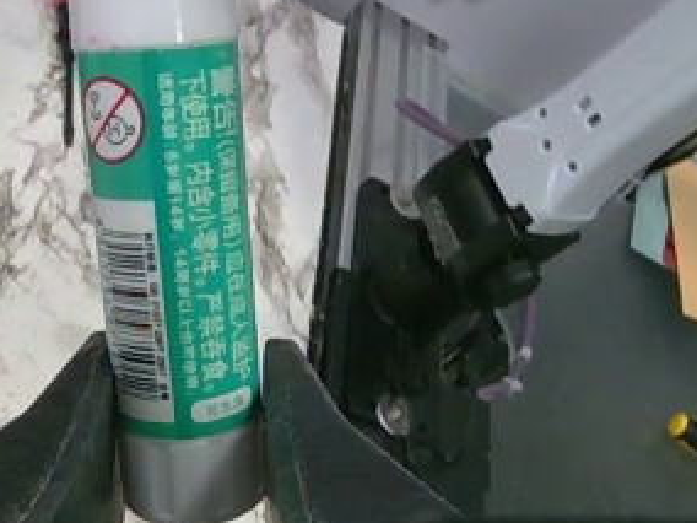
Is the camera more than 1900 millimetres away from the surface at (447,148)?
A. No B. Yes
A
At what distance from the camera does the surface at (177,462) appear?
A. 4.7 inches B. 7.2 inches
A
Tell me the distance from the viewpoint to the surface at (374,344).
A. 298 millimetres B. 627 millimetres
B
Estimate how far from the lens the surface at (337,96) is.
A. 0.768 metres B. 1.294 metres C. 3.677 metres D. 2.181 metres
A
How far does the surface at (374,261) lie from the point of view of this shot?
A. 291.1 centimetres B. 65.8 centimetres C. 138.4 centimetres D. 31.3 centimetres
B
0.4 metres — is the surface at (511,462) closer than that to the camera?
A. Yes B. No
B
